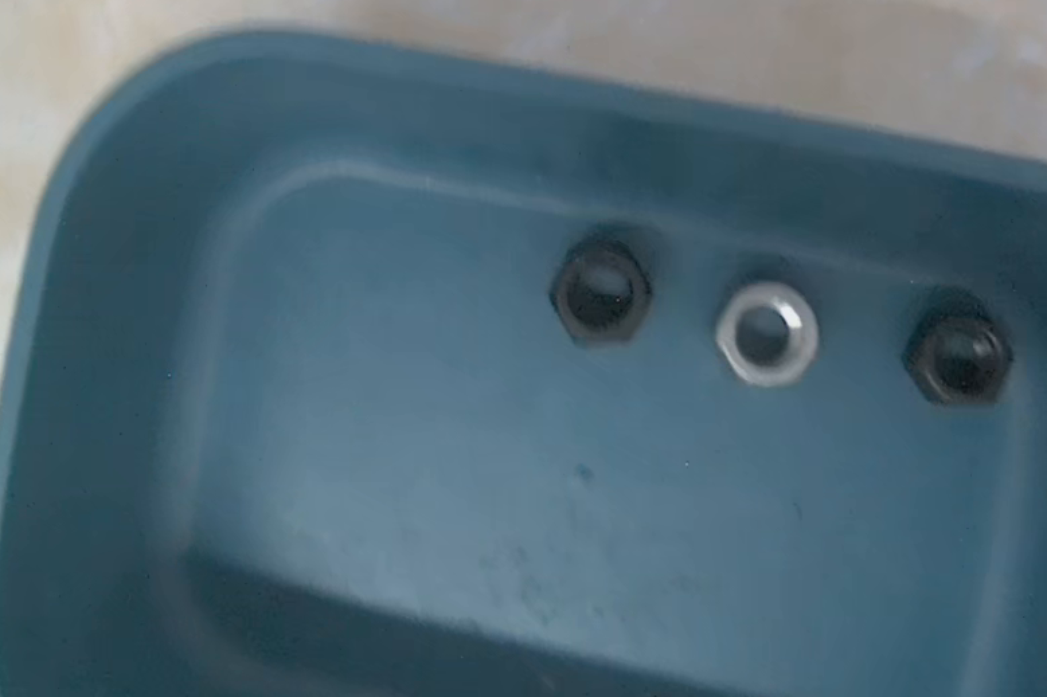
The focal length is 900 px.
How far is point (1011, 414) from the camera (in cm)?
22.9
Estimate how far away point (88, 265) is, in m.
0.196
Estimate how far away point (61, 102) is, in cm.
25.5
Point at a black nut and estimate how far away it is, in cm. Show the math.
Location: (597, 294)
Edge pixels: (565, 329), (636, 259)
Size in the image = √((636 − 565)² + (329 − 259)²) = 100 px
Real size ≈ 2.4 cm
Depth = focal length × real size ÷ size in the image = 900 × 2.4 ÷ 100 = 21.6 cm
